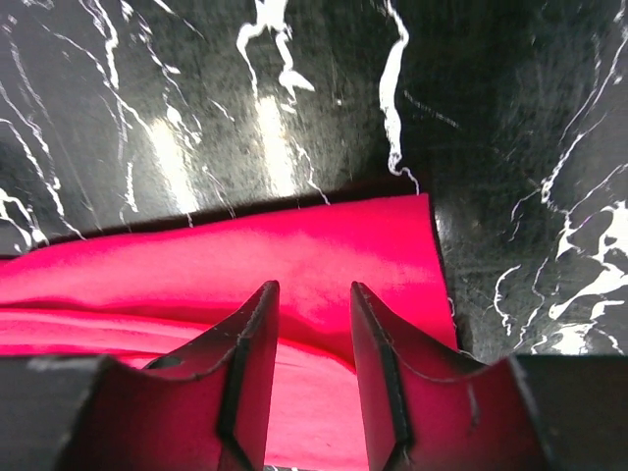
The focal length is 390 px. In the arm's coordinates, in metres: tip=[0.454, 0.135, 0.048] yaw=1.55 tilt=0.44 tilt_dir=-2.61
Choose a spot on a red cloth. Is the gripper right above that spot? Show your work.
Red cloth: pixel (130, 296)
Where the gripper would land: (331, 249)
Error right in the image ≈ -0.117 m
Error up in the image ≈ -0.044 m
Image right, in the arm's axes = (cos(yaw), sin(yaw)) = (cos(1.55), sin(1.55)) = (0.021, 1.000)
Image up, in the arm's axes = (-sin(yaw), cos(yaw)) = (-1.000, 0.021)
Move = error right × image right + error up × image up = -0.117 × (0.021, 1.000) + (-0.044) × (-1.000, 0.021) = (0.042, -0.118) m
Target = tip + move = (0.454, 0.135) + (0.042, -0.118) = (0.496, 0.017) m
Distance to move = √(0.042² + (-0.118)²) = 0.125 m
Lined up (within 0.02 m)? 0.125 ≥ 0.02, so no
